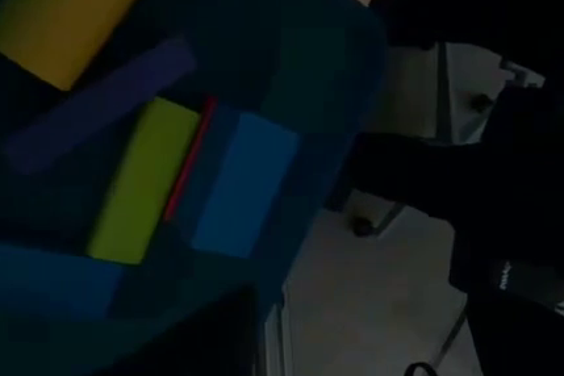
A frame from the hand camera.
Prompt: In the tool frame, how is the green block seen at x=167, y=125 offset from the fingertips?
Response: Shift 0.075 meters to the left, 0.035 meters up and 0.078 meters forward.

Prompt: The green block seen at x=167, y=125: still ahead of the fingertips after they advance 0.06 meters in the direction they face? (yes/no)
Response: Yes.

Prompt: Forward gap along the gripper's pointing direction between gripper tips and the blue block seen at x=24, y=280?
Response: 0.052 meters from the fingertips.

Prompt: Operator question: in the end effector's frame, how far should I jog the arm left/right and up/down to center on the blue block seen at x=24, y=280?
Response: To center the blue block seen at x=24, y=280 on the tool axis, the gripper moves 0.130 meters to the left and 0.022 meters down.

